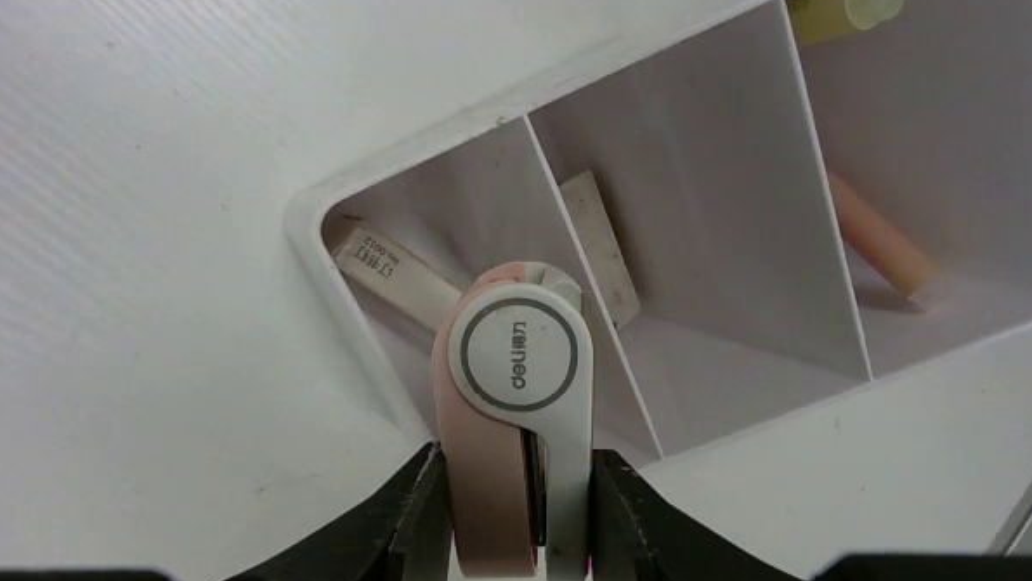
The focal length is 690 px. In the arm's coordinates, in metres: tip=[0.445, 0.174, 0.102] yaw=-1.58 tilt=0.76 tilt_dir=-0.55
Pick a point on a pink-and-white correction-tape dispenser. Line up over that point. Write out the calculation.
Pink-and-white correction-tape dispenser: pixel (516, 384)
Going straight down, the gripper lands at: (517, 458)
Offset right in the image ≈ -0.011 m
Offset up in the image ≈ 0.023 m
Image right, in the arm's axes = (cos(yaw), sin(yaw)) = (cos(-1.58), sin(-1.58)) = (-0.009, -1.000)
Image up, in the arm's axes = (-sin(yaw), cos(yaw)) = (1.000, -0.009)
Move = offset right × image right + offset up × image up = -0.011 × (-0.009, -1.000) + 0.023 × (1.000, -0.009) = (0.023, 0.011) m
Target = tip + move = (0.445, 0.174) + (0.023, 0.011) = (0.468, 0.185) m
Distance to move = √(0.023² + 0.011²) = 0.025 m
Lined up before the move (within 0.02 m)? 0.025 ≥ 0.02, so no
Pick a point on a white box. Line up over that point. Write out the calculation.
White box: pixel (698, 158)
Going straight down, the gripper lands at: (517, 458)
Offset right in the image ≈ 0.062 m
Offset up in the image ≈ 0.065 m
Image right, in the arm's axes = (cos(yaw), sin(yaw)) = (cos(-1.58), sin(-1.58)) = (-0.009, -1.000)
Image up, in the arm's axes = (-sin(yaw), cos(yaw)) = (1.000, -0.009)
Move = offset right × image right + offset up × image up = 0.062 × (-0.009, -1.000) + 0.065 × (1.000, -0.009) = (0.064, -0.063) m
Target = tip + move = (0.445, 0.174) + (0.064, -0.063) = (0.509, 0.111) m
Distance to move = √(0.064² + (-0.063)²) = 0.090 m
Lined up before the move (within 0.02 m)? 0.090 ≥ 0.02, so no
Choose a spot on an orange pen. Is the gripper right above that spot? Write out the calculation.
Orange pen: pixel (880, 236)
Going straight down, the gripper lands at: (517, 458)
Offset right in the image ≈ 0.112 m
Offset up in the image ≈ 0.044 m
Image right, in the arm's axes = (cos(yaw), sin(yaw)) = (cos(-1.58), sin(-1.58)) = (-0.009, -1.000)
Image up, in the arm's axes = (-sin(yaw), cos(yaw)) = (1.000, -0.009)
Move = offset right × image right + offset up × image up = 0.112 × (-0.009, -1.000) + 0.044 × (1.000, -0.009) = (0.043, -0.112) m
Target = tip + move = (0.445, 0.174) + (0.043, -0.112) = (0.488, 0.062) m
Distance to move = √(0.043² + (-0.112)²) = 0.120 m
Lined up (within 0.02 m)? 0.120 ≥ 0.02, so no
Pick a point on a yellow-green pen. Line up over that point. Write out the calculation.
Yellow-green pen: pixel (845, 2)
Going straight down, the gripper lands at: (517, 458)
Offset right in the image ≈ 0.065 m
Offset up in the image ≈ 0.093 m
Image right, in the arm's axes = (cos(yaw), sin(yaw)) = (cos(-1.58), sin(-1.58)) = (-0.009, -1.000)
Image up, in the arm's axes = (-sin(yaw), cos(yaw)) = (1.000, -0.009)
Move = offset right × image right + offset up × image up = 0.065 × (-0.009, -1.000) + 0.093 × (1.000, -0.009) = (0.092, -0.066) m
Target = tip + move = (0.445, 0.174) + (0.092, -0.066) = (0.537, 0.108) m
Distance to move = √(0.092² + (-0.066)²) = 0.113 m
Lined up before the move (within 0.02 m)? 0.113 ≥ 0.02, so no
